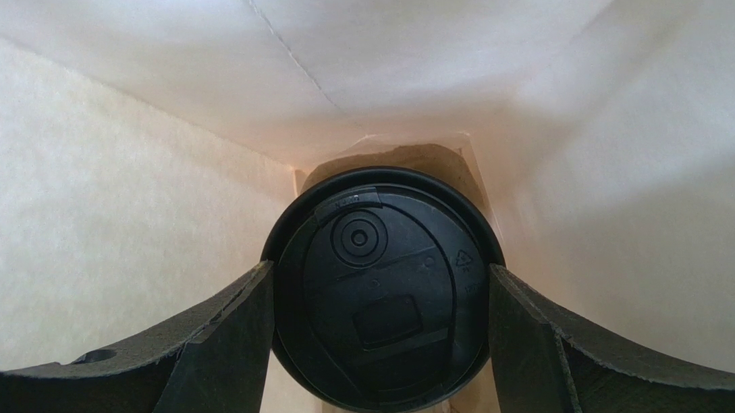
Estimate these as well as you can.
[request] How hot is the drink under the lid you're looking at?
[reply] Can't tell from the photo.
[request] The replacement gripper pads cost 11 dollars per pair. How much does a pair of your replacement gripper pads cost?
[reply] A pair of replacement gripper pads costs 11 dollars.
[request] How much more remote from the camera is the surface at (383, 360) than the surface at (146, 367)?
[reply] roughly 7.2 cm
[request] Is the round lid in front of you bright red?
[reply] No, the round lid is black.
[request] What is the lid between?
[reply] Your two gripper fingers.
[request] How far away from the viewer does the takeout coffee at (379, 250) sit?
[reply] roughly 13.6 cm
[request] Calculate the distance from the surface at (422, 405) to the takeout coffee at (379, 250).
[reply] roughly 5.3 cm
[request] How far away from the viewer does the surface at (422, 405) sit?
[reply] roughly 14.0 cm
